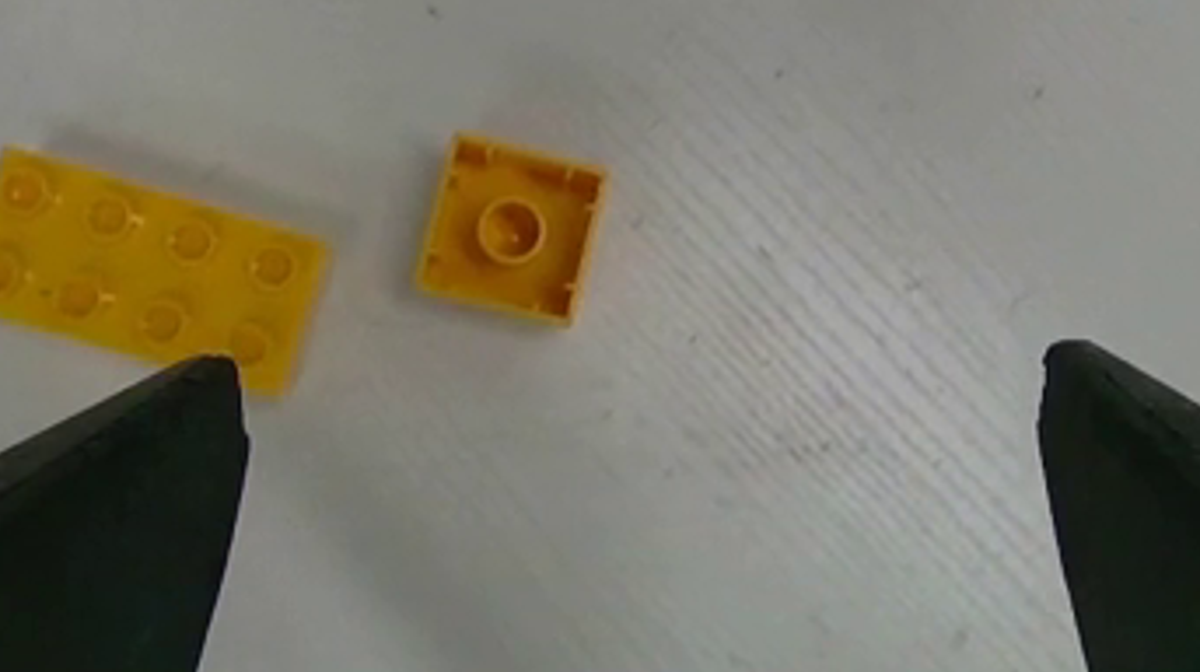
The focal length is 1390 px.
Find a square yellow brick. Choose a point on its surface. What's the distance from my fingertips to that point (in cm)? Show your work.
Where the fingertips would meet: at (640, 381), depth ≈ 14.9 cm
Square yellow brick: at (516, 211), depth ≈ 27.8 cm
Ahead = object depth − fingertip depth = 27.8 − 14.9 = 12.9 cm
Right of the fingertips ≈ -2.9 cm
Down from the fingertips ≈ -1.7 cm
Straight-line distance = √(ahead² + right² + down²) = √(12.9² + (-2.9)² + (-1.7)²) = 13.3 cm
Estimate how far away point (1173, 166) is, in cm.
31.9
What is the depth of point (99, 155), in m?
0.281
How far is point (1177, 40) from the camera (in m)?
0.323
